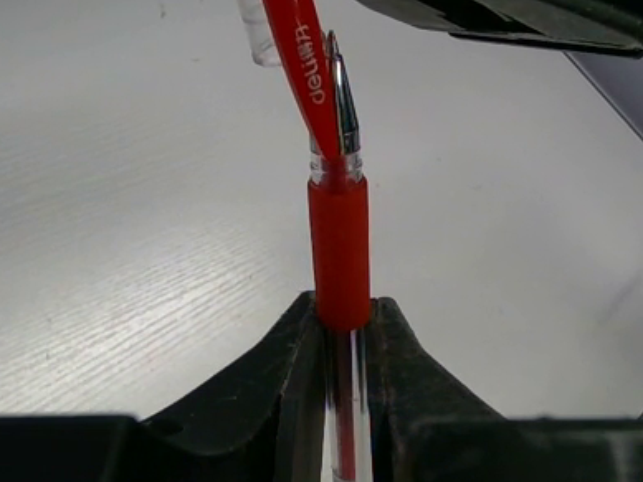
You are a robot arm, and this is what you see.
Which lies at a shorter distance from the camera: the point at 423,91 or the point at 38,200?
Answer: The point at 38,200
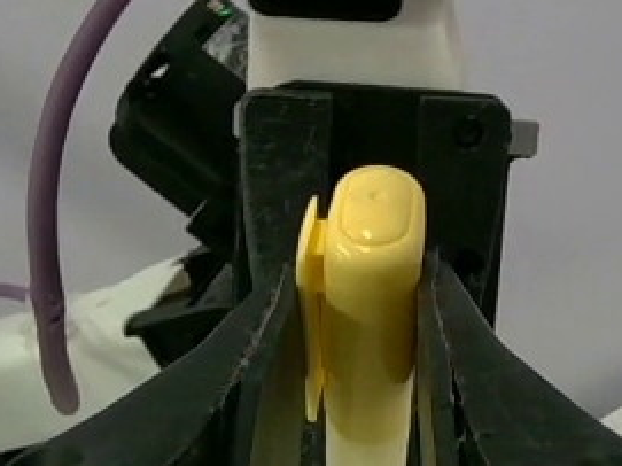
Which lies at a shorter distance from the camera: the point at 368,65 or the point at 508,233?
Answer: The point at 368,65
